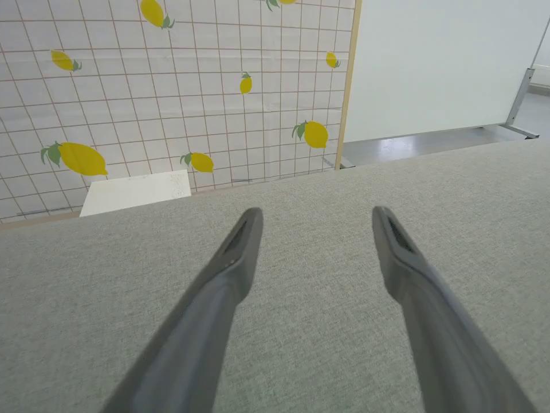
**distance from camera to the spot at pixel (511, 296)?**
Looks like 16.3 centimeters.

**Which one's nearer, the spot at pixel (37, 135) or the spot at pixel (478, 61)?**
It looks like the spot at pixel (37, 135) is nearer.

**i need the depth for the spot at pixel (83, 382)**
I'd estimate 13.8 centimeters.

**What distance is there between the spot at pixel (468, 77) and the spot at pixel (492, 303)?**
About 134.3 centimeters apart.

